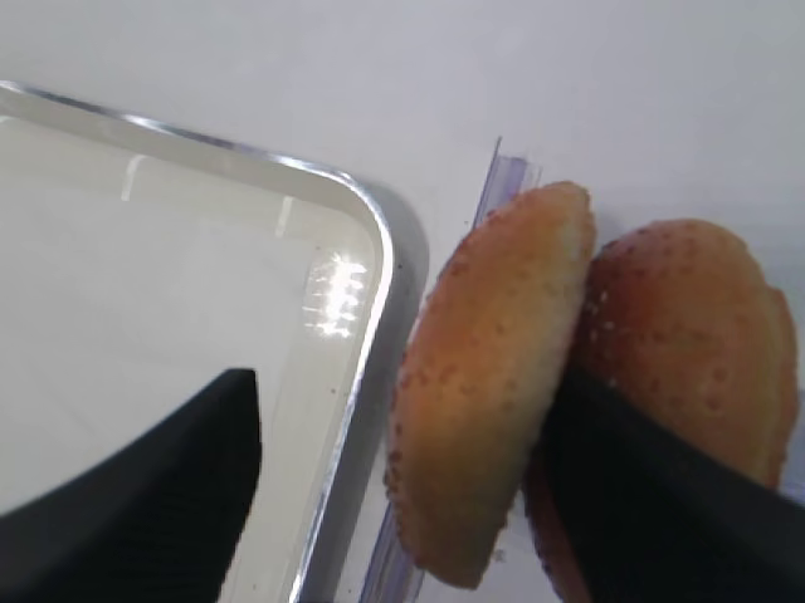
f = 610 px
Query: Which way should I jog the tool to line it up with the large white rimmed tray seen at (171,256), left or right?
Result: Left, as far as I can tell.
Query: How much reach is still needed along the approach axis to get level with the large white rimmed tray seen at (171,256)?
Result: 0.108 m ahead.
